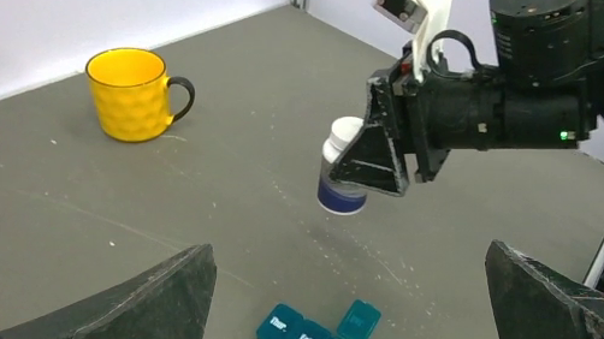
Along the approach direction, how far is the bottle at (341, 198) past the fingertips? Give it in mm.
205 mm

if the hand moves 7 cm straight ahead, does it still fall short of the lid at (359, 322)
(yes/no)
yes

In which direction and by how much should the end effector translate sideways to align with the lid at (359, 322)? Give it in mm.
right by 10 mm

